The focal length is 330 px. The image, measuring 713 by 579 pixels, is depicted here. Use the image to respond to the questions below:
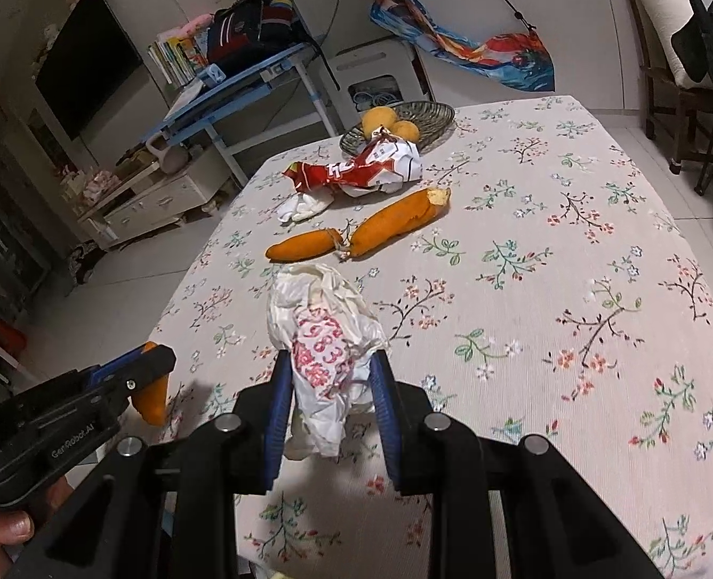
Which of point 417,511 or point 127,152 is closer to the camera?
point 417,511

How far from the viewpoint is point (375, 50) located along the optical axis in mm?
922

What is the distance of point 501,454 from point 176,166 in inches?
68.37

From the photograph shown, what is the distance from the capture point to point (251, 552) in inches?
5.13

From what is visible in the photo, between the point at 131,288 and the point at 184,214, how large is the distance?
1.718 feet

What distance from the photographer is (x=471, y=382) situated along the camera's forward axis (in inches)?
6.32

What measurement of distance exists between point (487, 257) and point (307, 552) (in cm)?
20.9

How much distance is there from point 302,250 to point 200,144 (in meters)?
1.59

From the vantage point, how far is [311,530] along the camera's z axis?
13.2 cm

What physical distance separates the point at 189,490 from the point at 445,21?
47.41 inches

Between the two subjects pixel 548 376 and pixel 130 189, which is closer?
pixel 548 376

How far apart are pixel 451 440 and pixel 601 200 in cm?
23.6

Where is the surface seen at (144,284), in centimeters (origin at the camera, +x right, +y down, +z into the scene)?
(-110.0, -1.7, 145.5)

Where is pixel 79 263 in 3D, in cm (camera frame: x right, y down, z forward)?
(-244.1, -21.3, 213.2)

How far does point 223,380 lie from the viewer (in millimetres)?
224

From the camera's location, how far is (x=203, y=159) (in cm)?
140.6

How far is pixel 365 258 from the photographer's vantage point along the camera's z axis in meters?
0.26

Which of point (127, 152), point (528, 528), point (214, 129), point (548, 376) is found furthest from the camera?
point (127, 152)

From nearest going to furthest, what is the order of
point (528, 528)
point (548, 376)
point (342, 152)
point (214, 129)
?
point (528, 528), point (548, 376), point (342, 152), point (214, 129)

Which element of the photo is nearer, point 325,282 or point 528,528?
point 528,528

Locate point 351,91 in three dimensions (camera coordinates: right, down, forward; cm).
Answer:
(-0.7, -74.3, 107.6)

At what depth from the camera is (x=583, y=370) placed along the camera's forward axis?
13.5cm

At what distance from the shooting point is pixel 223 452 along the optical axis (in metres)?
0.06
